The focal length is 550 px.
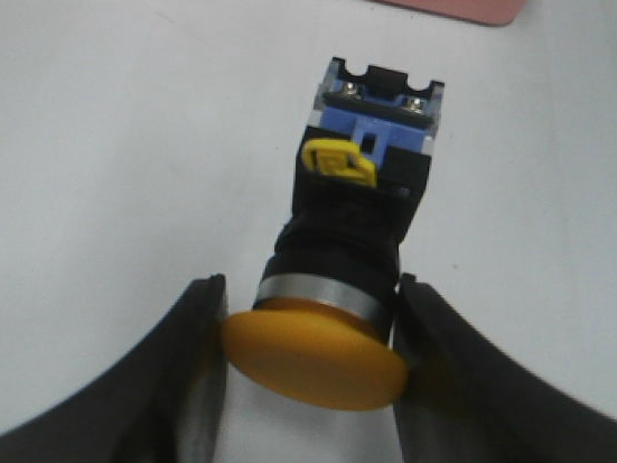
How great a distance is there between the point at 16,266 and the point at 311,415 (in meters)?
0.10

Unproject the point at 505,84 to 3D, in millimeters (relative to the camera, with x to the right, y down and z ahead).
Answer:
(85, -63, 234)

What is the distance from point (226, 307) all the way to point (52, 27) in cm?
16.5

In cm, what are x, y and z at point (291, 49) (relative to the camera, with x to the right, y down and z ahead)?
(-0.7, -7.8, 23.2)

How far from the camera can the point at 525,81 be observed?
0.774 feet

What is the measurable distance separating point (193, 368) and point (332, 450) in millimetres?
82

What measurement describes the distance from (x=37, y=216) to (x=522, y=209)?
0.17 meters

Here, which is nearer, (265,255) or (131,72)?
(265,255)

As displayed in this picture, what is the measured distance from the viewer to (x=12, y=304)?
17.1 cm

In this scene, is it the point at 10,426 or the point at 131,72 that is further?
the point at 131,72

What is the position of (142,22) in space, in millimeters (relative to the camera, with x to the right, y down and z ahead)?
(-71, -89, 232)

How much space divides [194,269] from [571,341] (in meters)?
0.12

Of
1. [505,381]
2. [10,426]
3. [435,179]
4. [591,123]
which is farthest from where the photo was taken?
[591,123]

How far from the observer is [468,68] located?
0.24 meters

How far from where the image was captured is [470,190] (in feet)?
0.68

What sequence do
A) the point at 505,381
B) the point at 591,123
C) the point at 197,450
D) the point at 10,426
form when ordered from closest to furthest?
the point at 505,381 → the point at 197,450 → the point at 10,426 → the point at 591,123

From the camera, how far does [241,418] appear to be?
163 millimetres

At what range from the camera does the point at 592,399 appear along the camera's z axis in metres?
0.17

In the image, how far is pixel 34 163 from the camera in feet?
0.64

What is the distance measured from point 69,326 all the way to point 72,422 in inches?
4.30

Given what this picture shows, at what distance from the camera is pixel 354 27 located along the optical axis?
241 mm

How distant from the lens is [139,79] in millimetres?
217

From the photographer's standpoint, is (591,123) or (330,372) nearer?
(330,372)
